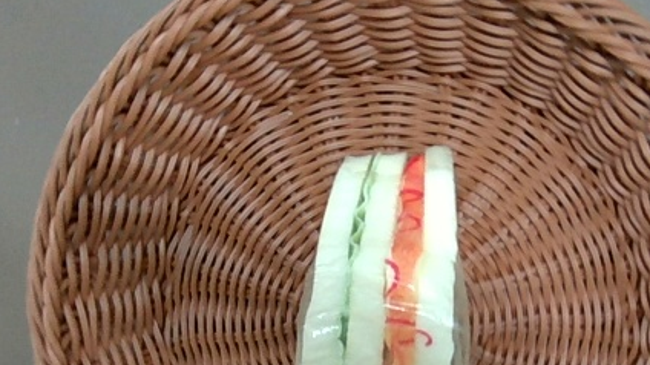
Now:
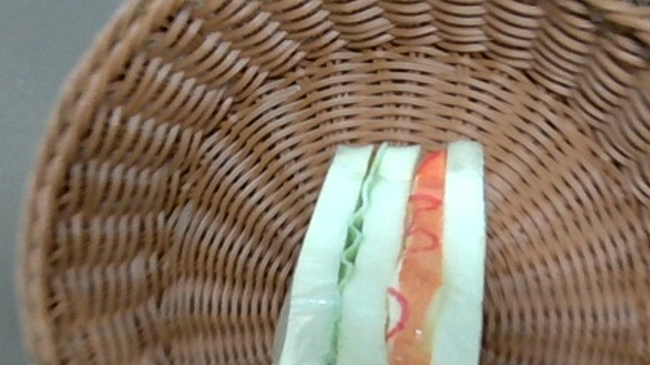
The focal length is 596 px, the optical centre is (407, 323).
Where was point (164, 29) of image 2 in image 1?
[165, 65]
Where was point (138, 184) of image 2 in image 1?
[141, 212]
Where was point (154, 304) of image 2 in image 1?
[158, 328]
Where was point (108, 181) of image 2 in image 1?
[112, 211]
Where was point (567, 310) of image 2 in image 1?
[557, 307]
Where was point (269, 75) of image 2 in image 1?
[261, 103]
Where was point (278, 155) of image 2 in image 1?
[274, 178]
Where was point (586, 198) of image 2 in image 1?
[566, 201]
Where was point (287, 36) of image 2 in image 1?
[278, 65]
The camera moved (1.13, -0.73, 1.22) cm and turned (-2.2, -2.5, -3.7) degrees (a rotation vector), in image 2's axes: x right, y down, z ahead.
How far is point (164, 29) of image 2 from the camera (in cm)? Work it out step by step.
Match in image 1: (165, 65)
Lens distortion: small
Corrected for the turn = (165, 65) rotated by (2.2, 2.5, 3.7) degrees = (209, 27)
Parallax in x = 209 - 164 = 45 px
Pixels from centre = 209 - 407 = -198 px
Depth = (focal length · move right - pixels from centre · move ahead) / parallax = (596 · 1.13 - (-198) · 1.22) / 45 = (673.48 - (-241.56)) / 45 = 915.04 / 45 = 20.3 cm
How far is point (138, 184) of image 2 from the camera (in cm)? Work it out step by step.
Match in image 1: (141, 212)
Lens distortion: small
Corrected for the turn = (141, 212) rotated by (2.2, 2.5, 3.7) degrees = (178, 174)
Parallax in x = 178 - 138 = 40 px
Pixels from centre = 178 - 407 = -229 px
Depth = (focal length · move right - pixels from centre · move ahead) / parallax = (596 · 1.13 - (-229) · 1.22) / 40 = (673.48 - (-279.38)) / 40 = 952.86 / 40 = 23.8 cm
